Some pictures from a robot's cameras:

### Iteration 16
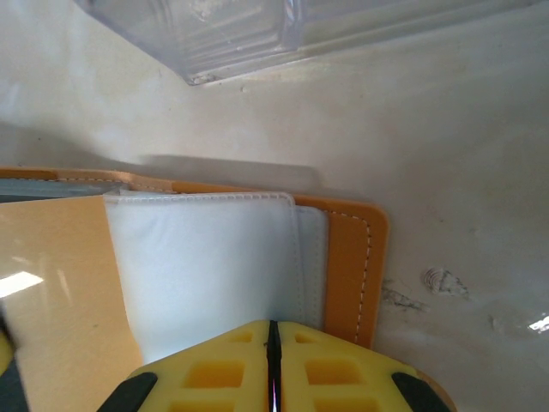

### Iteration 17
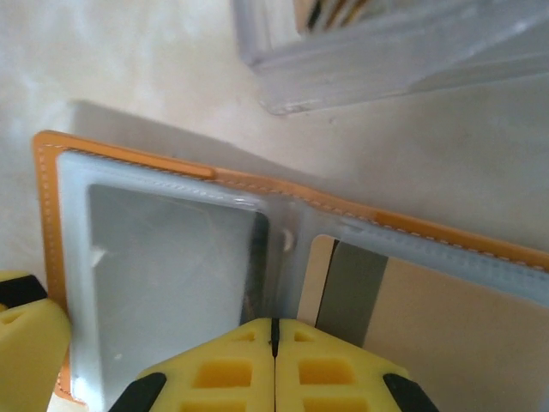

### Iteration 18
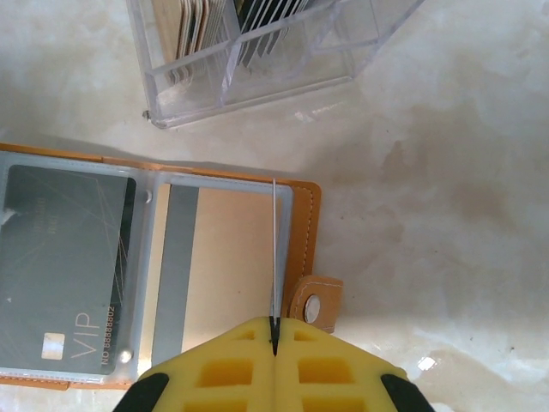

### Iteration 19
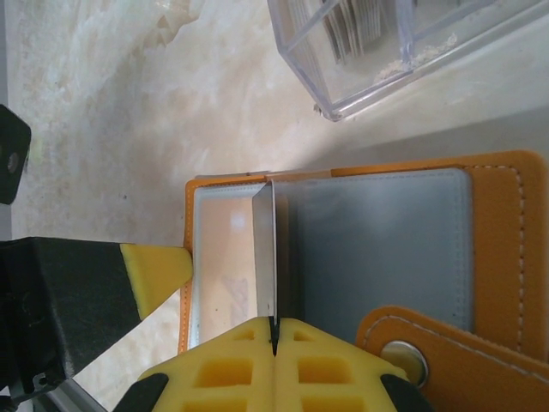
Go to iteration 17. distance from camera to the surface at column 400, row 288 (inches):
3.0
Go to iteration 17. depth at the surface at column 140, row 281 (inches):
4.1
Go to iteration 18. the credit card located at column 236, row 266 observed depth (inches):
5.8
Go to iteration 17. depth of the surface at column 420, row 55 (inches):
2.8
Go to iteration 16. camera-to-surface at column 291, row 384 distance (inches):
2.4
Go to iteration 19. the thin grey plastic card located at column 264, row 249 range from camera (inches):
5.2
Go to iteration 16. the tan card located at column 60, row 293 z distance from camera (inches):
3.8
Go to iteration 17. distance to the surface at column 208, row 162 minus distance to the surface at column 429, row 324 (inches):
0.9
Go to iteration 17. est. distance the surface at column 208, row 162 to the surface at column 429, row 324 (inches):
2.8
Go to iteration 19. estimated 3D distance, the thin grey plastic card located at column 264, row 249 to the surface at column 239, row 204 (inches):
1.1
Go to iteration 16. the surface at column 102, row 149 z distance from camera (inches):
4.3
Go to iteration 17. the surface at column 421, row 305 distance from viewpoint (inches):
3.0
